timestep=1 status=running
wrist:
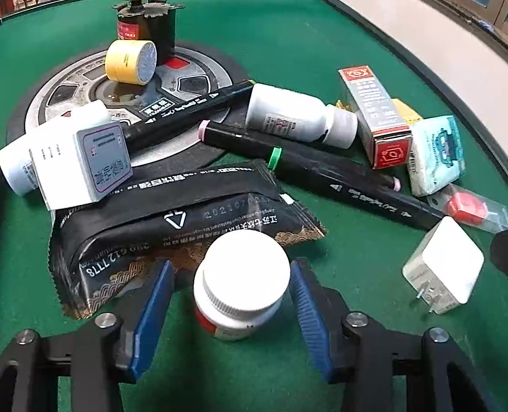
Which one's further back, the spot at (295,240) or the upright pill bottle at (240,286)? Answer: spot at (295,240)
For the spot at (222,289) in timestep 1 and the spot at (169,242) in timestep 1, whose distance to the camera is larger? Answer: spot at (169,242) in timestep 1
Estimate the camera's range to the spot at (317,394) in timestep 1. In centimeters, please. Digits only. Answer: 11.7
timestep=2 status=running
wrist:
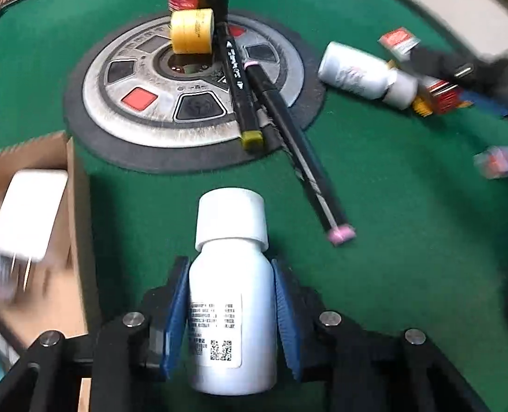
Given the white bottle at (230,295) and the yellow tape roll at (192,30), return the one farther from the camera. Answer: yellow tape roll
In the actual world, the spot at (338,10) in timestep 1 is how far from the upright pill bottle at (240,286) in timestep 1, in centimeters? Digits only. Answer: 62.0
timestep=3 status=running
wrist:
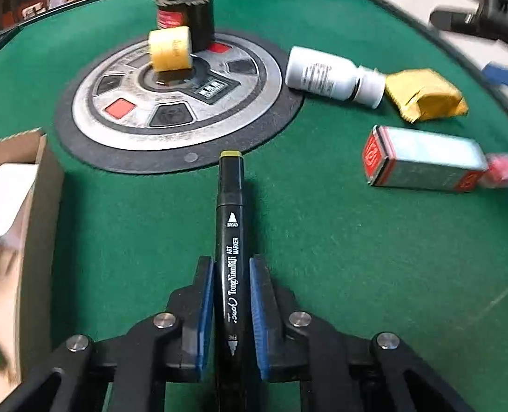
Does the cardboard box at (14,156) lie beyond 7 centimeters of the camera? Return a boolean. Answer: True
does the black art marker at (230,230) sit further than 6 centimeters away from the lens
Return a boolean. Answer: True
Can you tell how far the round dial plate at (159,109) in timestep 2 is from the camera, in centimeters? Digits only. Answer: 20.0
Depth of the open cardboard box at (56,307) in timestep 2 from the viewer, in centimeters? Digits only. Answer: 12.7
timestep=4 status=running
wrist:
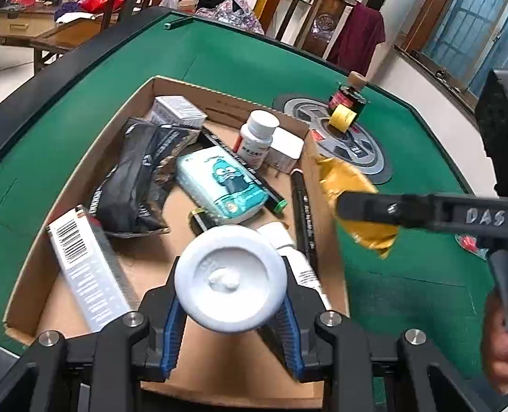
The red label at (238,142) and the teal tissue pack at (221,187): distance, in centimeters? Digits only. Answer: 7.2
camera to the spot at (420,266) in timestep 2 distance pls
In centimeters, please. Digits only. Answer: 16.9
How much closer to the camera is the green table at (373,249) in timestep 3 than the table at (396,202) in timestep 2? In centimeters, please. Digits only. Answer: 3.7
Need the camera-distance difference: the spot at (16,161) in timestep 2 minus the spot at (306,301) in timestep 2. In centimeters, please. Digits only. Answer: 4.4
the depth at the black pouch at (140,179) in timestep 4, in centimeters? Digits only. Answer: 19.0
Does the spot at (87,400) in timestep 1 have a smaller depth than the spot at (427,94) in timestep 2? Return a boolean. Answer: True
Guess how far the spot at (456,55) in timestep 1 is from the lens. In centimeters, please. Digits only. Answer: 81.6
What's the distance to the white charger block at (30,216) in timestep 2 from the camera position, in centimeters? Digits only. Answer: 12.5
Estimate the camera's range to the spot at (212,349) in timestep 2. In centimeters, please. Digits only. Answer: 8.9
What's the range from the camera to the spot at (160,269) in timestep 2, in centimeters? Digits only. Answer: 15.2
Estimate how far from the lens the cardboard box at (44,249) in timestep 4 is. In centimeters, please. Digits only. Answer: 13.9
